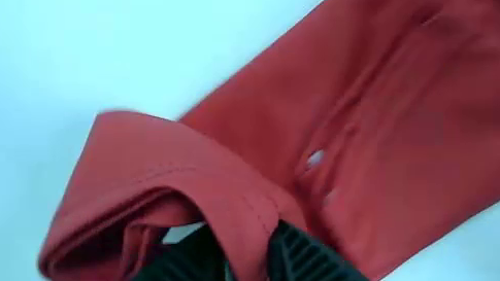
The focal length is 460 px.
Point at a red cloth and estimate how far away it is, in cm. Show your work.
Pixel: (444, 79)
Opposite edges: (264, 51), (412, 254)
Size in pixels = √((412 - 264)² + (254 - 51)²) = 251 px
Real size ≈ 12.5 cm
Distance from the camera = focal length × real size / size in pixels = 460 × 12.5 / 251 = 22.9 cm
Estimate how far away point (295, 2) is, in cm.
23.0
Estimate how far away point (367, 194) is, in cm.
22.8
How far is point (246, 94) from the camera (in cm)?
22.7
